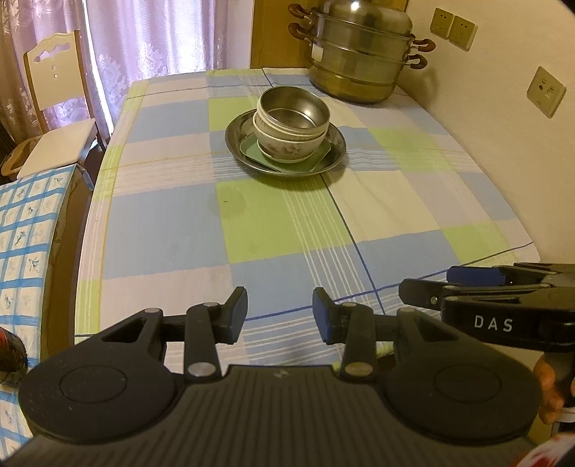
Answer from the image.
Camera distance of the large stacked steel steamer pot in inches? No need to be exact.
roughly 20 inches
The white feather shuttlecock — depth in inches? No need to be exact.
I can't answer that: there isn't a white feather shuttlecock in the photo.
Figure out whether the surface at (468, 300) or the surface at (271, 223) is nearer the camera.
the surface at (468, 300)
